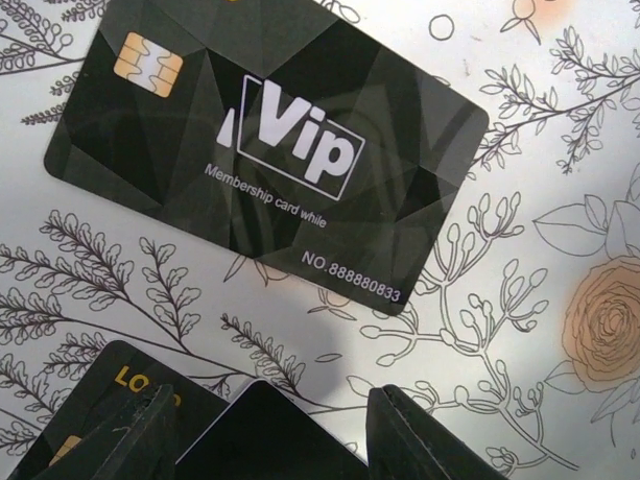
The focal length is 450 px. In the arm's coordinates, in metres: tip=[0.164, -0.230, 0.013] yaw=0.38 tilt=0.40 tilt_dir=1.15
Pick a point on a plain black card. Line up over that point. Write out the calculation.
Plain black card: at (264, 455)
Where the gripper would land: (262, 389)
Gap right in the picture ~ 0.000 m
Gap up in the picture ~ -0.016 m
Picture right, in the arm's axes = (cos(yaw), sin(yaw)) = (cos(0.38), sin(0.38)) = (0.929, 0.371)
Picture up, in the arm's axes = (-sin(yaw), cos(yaw)) = (-0.371, 0.929)
Move = gap right * picture right + gap up * picture up = 0.000 * (0.929, 0.371) + (-0.016) * (-0.371, 0.929) = (0.006, -0.015) m
Target = tip + move = (0.164, -0.230) + (0.006, -0.015) = (0.170, -0.245) m
Distance to move = sqrt(0.006**2 + (-0.015)**2) = 0.016 m
Lined up before moving (within 0.02 m)? 0.016 < 0.02, so yes
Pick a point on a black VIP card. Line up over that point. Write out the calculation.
Black VIP card: at (252, 126)
Where the gripper would land: (262, 389)
Gap right in the picture ~ -0.001 m
Gap up in the picture ~ 0.059 m
Picture right, in the arm's axes = (cos(yaw), sin(yaw)) = (cos(0.38), sin(0.38)) = (0.929, 0.371)
Picture up, in the arm's axes = (-sin(yaw), cos(yaw)) = (-0.371, 0.929)
Move = gap right * picture right + gap up * picture up = -0.001 * (0.929, 0.371) + 0.059 * (-0.371, 0.929) = (-0.023, 0.054) m
Target = tip + move = (0.164, -0.230) + (-0.023, 0.054) = (0.141, -0.176) m
Distance to move = sqrt((-0.023)**2 + 0.054**2) = 0.059 m
Lined up before moving (within 0.02 m)? 0.059 >= 0.02, so no
